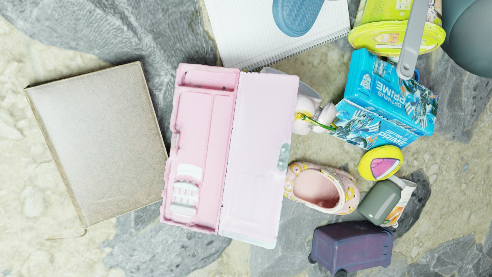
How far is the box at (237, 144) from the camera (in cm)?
48.8
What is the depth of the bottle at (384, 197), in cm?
76.9
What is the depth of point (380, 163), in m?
0.713
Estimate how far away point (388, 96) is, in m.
0.630
